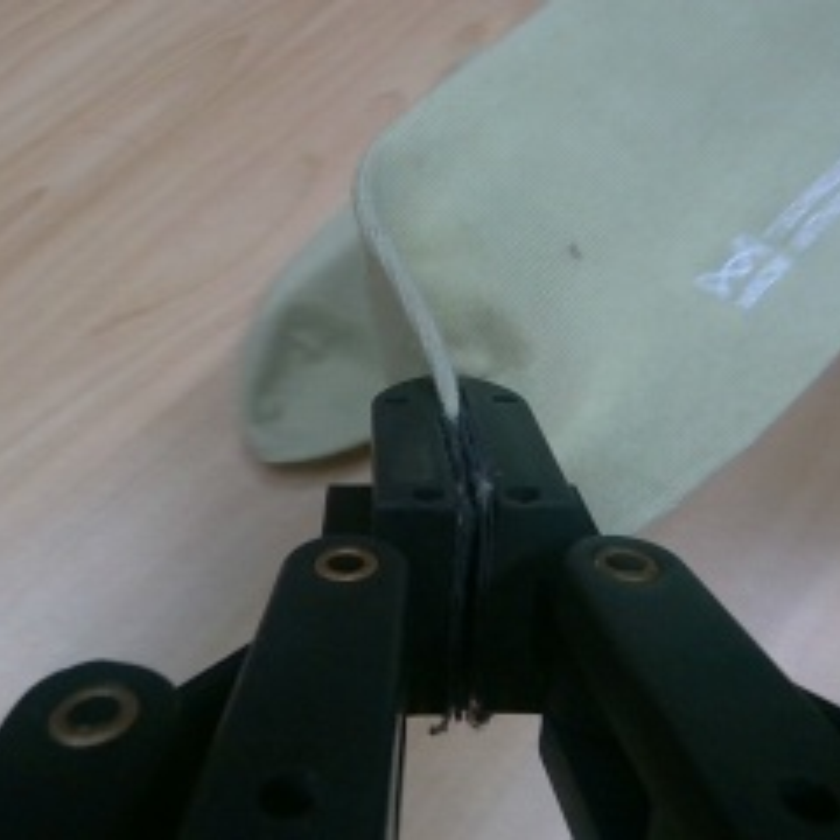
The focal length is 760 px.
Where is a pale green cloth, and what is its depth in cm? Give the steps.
Location: (663, 197)
Endpoints: (494, 47), (827, 363)
Apparent size = √((827 - 494)² + (363 - 47)²) = 459 px
Physical size ≈ 6.4 cm
Distance from the camera = focal length × physical size / apparent size = 760 × 6.4 / 459 = 10.6 cm
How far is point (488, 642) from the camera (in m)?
0.077
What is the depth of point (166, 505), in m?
0.217
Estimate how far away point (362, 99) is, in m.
0.280
